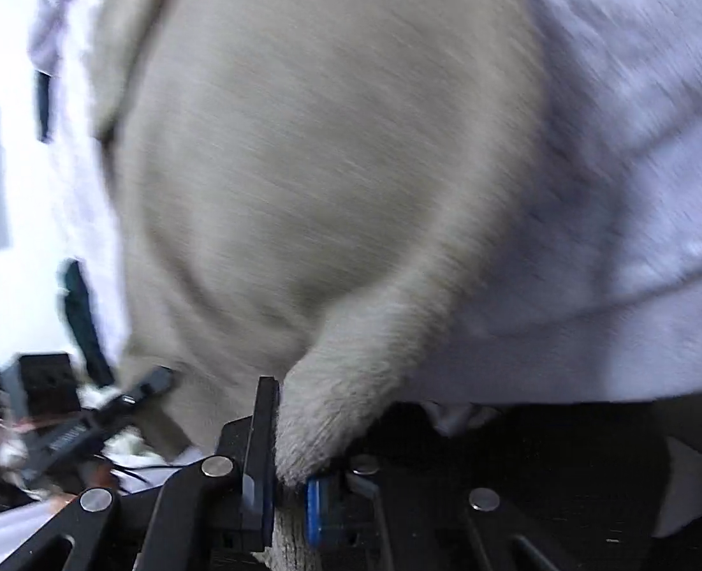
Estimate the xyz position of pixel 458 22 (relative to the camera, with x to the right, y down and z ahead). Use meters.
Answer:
(0.029, -0.062, 0.077)

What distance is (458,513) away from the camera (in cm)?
6.6

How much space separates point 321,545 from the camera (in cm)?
6.8

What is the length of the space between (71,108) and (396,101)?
68.2 centimetres

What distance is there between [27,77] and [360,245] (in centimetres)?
218.6

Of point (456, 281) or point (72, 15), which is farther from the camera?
point (72, 15)

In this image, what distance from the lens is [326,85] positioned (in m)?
0.106

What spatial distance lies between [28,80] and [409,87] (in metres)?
2.176

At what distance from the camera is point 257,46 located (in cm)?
12.5

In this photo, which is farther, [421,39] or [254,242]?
[254,242]

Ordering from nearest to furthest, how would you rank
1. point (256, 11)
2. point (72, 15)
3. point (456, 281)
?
point (456, 281)
point (256, 11)
point (72, 15)

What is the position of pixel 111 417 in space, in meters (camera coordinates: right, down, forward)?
(-0.181, 0.103, 0.248)

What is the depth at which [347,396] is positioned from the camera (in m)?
0.090

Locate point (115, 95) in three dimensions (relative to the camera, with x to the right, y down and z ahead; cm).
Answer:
(-22.6, -19.3, 30.5)

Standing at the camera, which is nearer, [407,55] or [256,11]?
[407,55]

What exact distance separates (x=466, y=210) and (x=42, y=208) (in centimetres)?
184.1

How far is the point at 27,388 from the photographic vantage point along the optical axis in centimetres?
24.4

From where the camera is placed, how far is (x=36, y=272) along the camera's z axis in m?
1.252

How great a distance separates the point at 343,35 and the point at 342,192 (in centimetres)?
4.8

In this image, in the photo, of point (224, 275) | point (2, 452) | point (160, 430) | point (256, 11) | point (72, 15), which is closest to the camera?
point (256, 11)

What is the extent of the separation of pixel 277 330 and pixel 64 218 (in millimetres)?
937

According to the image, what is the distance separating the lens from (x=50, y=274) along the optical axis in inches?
50.92

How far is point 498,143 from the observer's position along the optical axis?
7.6 cm
